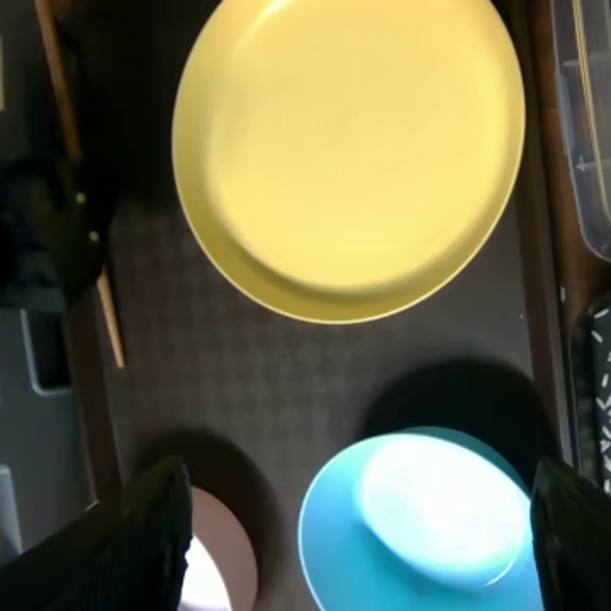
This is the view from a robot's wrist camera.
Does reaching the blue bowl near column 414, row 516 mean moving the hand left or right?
Right.

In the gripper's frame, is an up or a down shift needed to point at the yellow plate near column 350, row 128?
Up.

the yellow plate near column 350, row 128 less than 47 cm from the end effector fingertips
Yes.

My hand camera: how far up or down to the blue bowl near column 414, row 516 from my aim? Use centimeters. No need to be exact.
15 cm down.

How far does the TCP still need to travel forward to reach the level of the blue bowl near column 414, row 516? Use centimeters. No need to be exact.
Approx. 15 cm.

